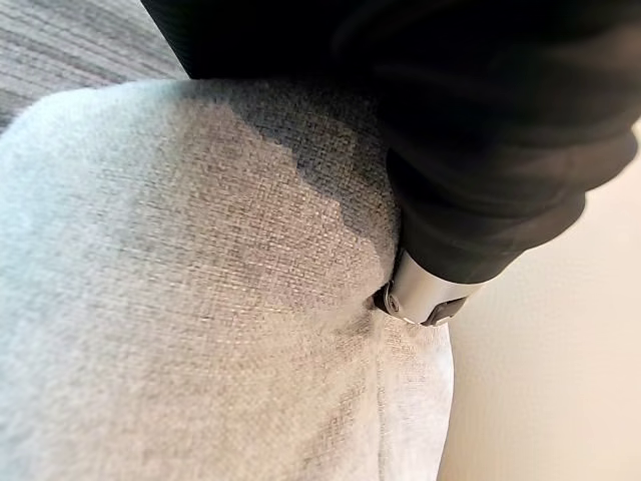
How far is the surface at <306, 442> from where the picture was taken? Reply in plain English. It's 8.0 centimetres away.
How far is the surface at <459, 276> from where the picture was taken? Reply in plain English. It's 6.3 centimetres away.
How far is the surface at <136, 142> from where the picture was taken? Reply in plain English. It's 6.5 centimetres away.
